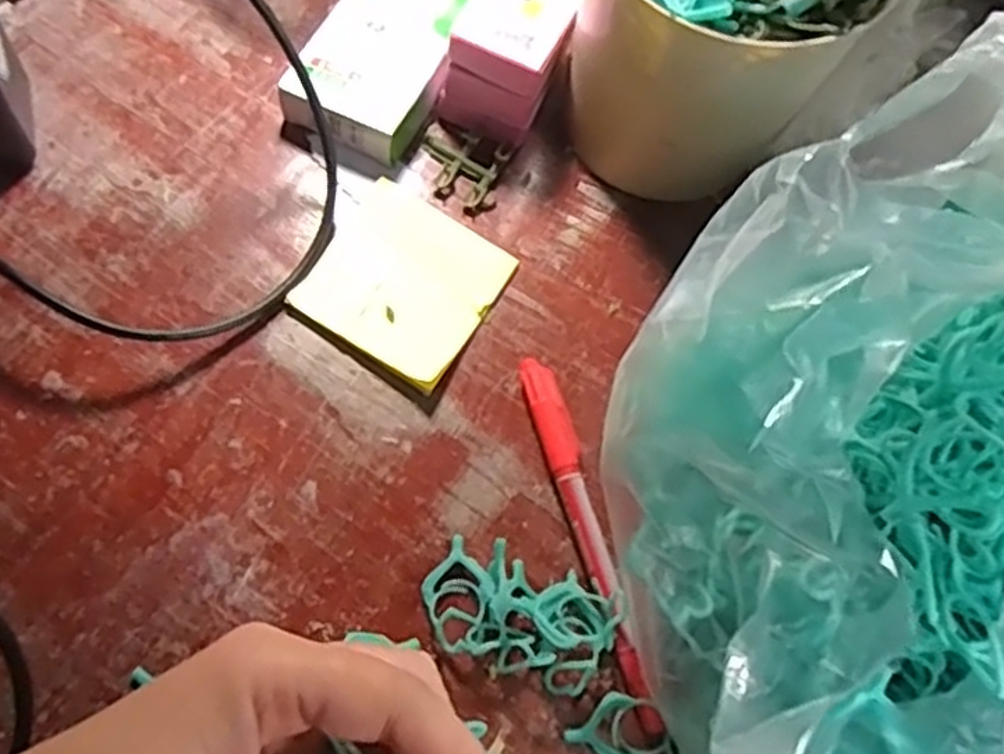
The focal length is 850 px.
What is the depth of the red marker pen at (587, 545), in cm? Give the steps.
Opposite edges: (531, 357), (652, 736)
True size across the view ≈ 15.2 cm
Size in the image = sqrt((652 - 531)^2 + (736 - 357)^2) = 398 px
Depth = focal length * true size / size in the image = 850 * 15.2 / 398 = 32.5 cm
